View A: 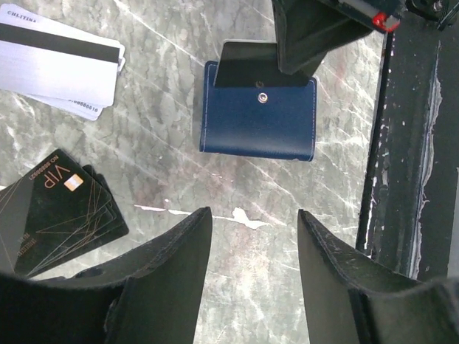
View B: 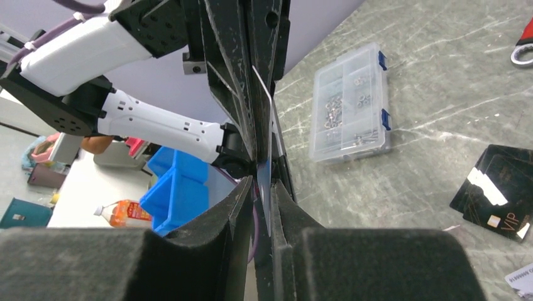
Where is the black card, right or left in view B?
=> right
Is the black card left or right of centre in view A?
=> left
